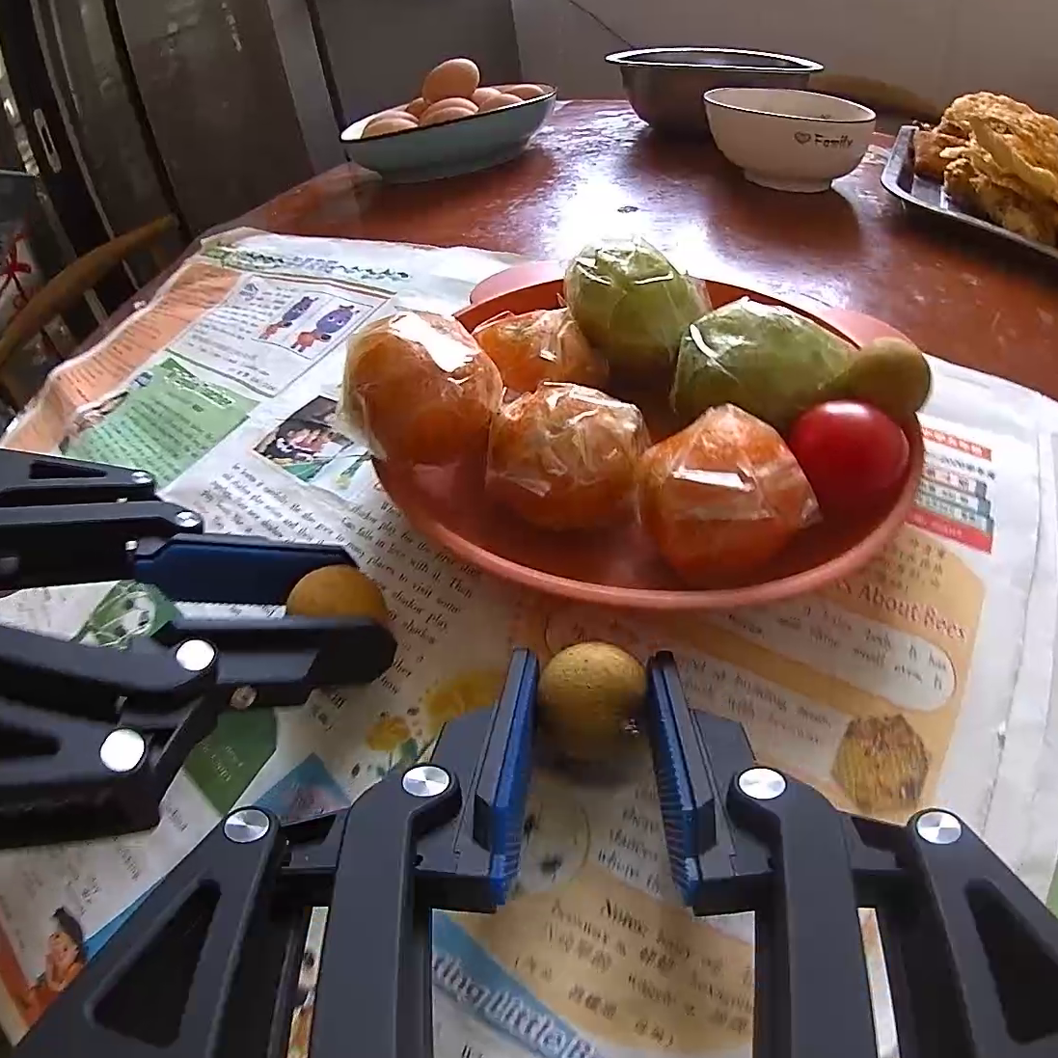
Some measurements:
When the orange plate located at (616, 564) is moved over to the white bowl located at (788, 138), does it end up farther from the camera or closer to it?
farther
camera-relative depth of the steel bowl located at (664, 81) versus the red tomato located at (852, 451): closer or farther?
farther
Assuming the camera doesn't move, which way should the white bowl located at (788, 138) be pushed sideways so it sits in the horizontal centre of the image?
left
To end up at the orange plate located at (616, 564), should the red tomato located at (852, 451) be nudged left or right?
left
